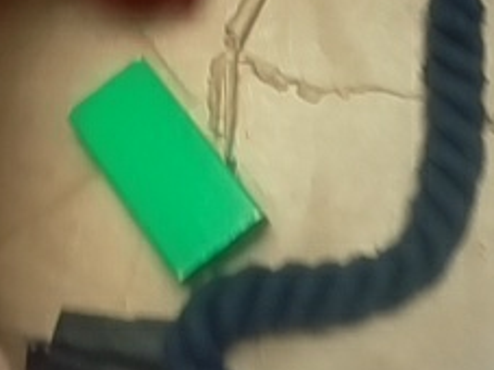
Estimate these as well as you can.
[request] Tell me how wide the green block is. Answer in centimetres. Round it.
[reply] 3
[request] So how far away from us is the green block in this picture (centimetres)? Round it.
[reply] 20
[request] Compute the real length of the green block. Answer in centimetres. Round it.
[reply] 6
